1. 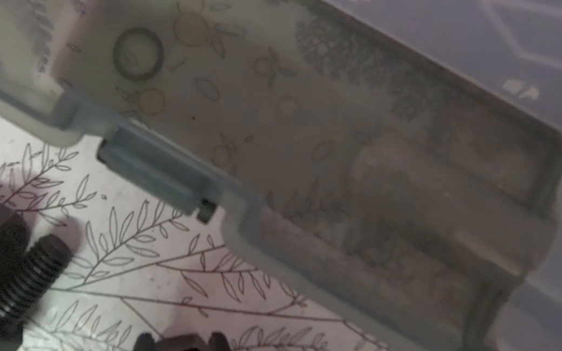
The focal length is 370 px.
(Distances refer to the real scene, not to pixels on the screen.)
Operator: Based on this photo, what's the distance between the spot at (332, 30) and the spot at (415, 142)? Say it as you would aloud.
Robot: four centimetres
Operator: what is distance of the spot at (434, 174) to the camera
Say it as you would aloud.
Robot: twelve centimetres
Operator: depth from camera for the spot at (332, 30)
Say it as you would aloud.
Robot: twelve centimetres
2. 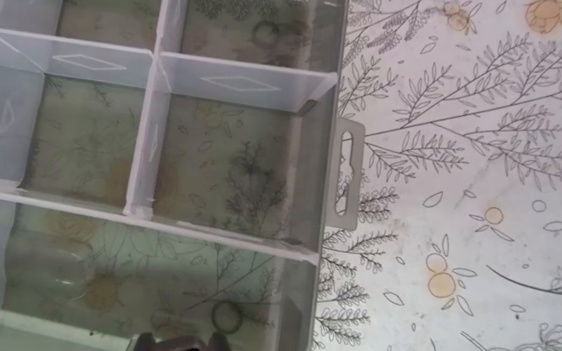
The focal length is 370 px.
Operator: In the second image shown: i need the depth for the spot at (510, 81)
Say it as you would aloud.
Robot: twenty-three centimetres
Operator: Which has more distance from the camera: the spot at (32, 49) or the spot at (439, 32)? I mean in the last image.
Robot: the spot at (439, 32)
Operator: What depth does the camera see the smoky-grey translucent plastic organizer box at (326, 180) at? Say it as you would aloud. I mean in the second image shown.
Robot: sixteen centimetres
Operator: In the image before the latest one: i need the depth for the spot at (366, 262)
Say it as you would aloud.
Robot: twelve centimetres
